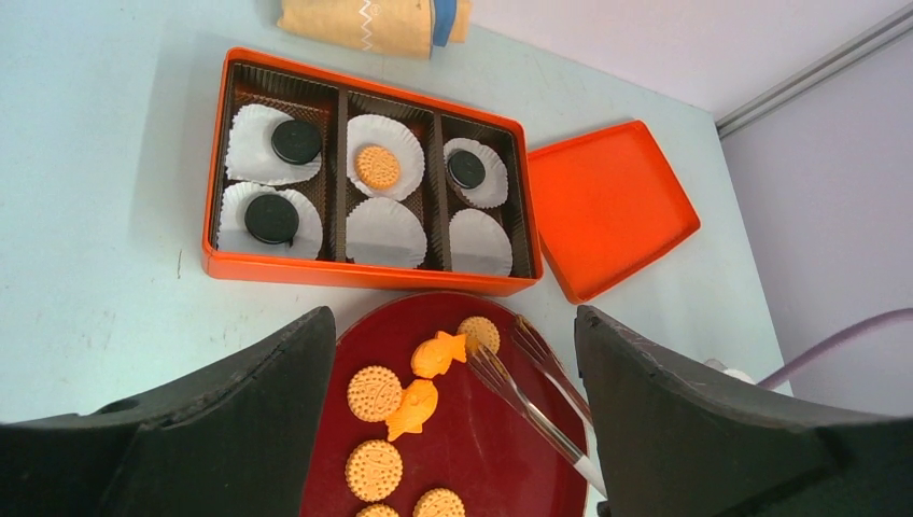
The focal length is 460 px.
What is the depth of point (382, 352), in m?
0.434
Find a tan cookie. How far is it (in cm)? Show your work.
Pixel: (375, 462)
Edge pixels: (354, 450), (393, 489)
Span in pixels = sqrt((393 - 354)^2 + (489 - 450)^2) = 55 px
Physical span ≈ 4.9 cm
Depth = focal length * physical span / span in pixels = 460 * 4.9 / 55 = 41.0 cm
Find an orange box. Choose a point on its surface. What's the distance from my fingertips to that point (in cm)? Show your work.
Where the fingertips would meet: at (454, 315), depth ≈ 14.9 cm
Orange box: at (321, 96), depth ≈ 46.8 cm
Forward = object depth - fingertip depth = 46.8 - 14.9 = 31.9 cm
Right of the fingertips ≈ -13.8 cm
Down from the fingertips ≈ -18.4 cm
Straight-line distance = sqrt(forward^2 + right^2 + down^2) = sqrt(31.9^2 + (-13.8)^2 + (-18.4)^2) = 39.3 cm
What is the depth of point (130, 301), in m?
0.360
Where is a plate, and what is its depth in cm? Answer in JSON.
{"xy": [480, 455], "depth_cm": 45.0}
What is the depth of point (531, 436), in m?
0.482
